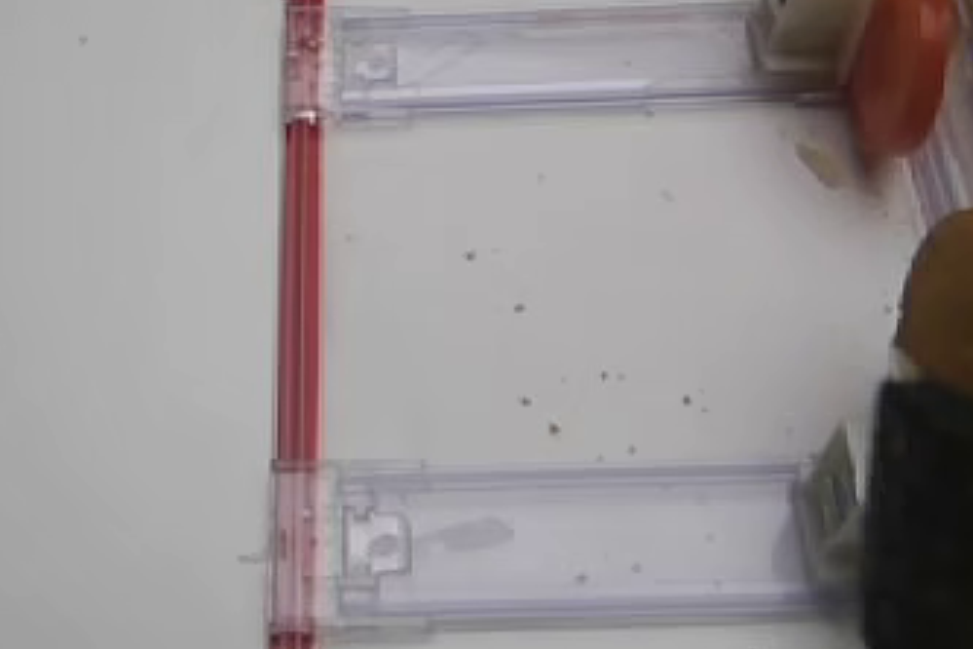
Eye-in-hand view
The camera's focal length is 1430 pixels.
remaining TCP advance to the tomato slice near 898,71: 22.5 centimeters
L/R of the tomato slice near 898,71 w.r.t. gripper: Right
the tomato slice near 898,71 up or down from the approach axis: Down
